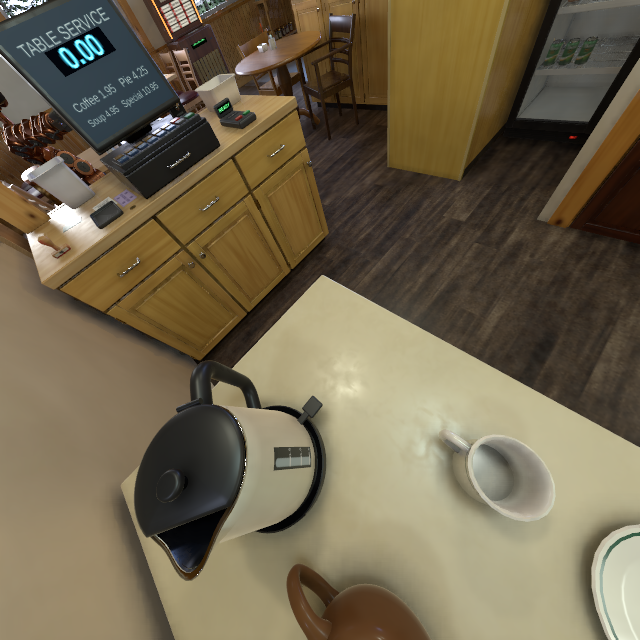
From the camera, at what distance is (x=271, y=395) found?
1.542 feet

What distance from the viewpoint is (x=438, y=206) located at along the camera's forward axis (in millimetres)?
1803

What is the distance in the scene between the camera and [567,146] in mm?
1784

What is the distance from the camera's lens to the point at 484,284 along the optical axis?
1.396 m

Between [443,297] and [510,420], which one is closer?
[510,420]

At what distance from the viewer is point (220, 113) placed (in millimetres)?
1111

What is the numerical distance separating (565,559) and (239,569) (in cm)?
43.0

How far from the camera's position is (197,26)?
12.423 ft

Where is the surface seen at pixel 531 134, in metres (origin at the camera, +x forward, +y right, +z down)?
(1.851, 1.687, -1.479)

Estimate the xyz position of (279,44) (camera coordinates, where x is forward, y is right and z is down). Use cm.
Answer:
(257.3, -44.9, -305.4)

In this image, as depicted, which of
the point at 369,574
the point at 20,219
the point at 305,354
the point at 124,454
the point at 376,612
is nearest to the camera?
the point at 376,612

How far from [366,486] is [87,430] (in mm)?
628

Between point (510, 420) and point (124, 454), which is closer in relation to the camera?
point (510, 420)

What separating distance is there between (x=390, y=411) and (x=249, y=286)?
4.247 ft

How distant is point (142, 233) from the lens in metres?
0.954

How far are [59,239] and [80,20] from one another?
0.741 meters

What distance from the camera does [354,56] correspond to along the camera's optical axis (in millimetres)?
2519

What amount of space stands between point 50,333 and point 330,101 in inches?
154.11

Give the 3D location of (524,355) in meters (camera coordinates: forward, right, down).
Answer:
(1.160, 1.022, 0.177)

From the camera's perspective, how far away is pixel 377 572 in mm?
312

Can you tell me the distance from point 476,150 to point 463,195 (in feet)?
1.215

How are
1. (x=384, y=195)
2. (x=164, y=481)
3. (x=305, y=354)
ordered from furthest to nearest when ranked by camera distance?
(x=384, y=195)
(x=305, y=354)
(x=164, y=481)

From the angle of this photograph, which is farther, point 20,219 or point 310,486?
point 20,219
